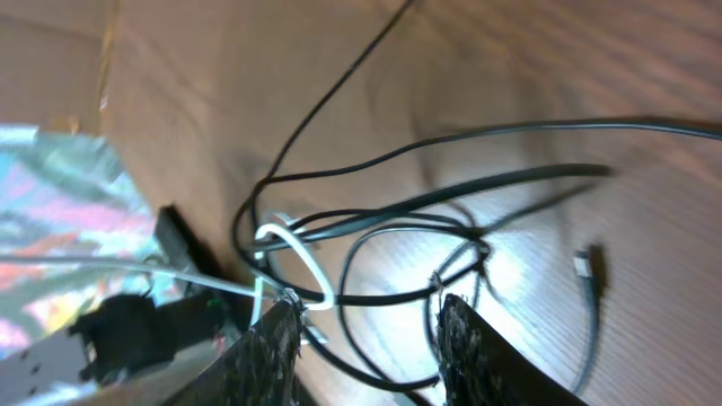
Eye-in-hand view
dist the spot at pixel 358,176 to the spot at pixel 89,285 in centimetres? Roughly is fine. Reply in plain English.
The spot at pixel 358,176 and the spot at pixel 89,285 sit about 106 centimetres from each other.
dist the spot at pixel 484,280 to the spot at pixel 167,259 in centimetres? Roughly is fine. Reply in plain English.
The spot at pixel 484,280 and the spot at pixel 167,259 sit about 48 centimetres from each other.
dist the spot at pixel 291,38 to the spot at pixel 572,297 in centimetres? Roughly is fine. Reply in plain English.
The spot at pixel 291,38 and the spot at pixel 572,297 sit about 35 centimetres from each other.
